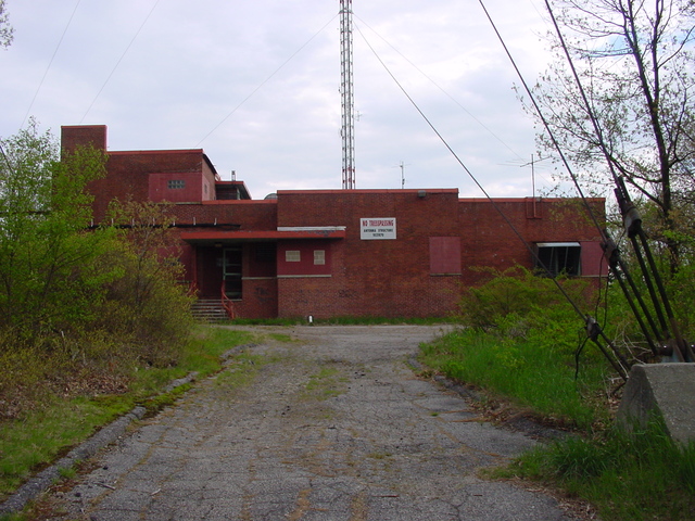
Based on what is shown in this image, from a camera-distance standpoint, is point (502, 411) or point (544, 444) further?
point (502, 411)

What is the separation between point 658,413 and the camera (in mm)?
4703

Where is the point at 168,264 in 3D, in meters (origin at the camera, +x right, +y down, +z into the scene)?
(-3.80, 0.08, 13.38)

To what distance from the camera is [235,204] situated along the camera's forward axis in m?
34.8

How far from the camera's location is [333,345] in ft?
59.5

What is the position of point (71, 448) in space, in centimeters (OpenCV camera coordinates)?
(-260, 177, 592)

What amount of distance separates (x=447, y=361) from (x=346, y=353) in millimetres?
4477

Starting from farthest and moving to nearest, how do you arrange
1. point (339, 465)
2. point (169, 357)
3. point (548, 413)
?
1. point (169, 357)
2. point (548, 413)
3. point (339, 465)

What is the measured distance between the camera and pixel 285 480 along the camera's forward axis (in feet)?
17.2

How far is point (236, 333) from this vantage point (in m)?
20.1

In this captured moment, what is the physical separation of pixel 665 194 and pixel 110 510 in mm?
11377

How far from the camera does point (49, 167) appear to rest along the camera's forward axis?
9.48m

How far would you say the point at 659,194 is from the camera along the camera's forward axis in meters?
12.7

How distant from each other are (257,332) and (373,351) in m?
6.90

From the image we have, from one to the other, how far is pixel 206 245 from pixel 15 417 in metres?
28.7

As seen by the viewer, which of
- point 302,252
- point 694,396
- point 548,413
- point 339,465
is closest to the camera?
point 694,396

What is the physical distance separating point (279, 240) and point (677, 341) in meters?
28.6

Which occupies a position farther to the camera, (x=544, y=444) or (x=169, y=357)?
(x=169, y=357)

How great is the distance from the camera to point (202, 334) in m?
16.9

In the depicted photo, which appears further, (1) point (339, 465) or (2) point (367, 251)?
(2) point (367, 251)

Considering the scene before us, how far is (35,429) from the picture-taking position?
246 inches

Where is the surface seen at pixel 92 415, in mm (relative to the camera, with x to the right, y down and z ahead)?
(-2936, 1784, 7250)

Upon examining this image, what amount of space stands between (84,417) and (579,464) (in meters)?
5.23
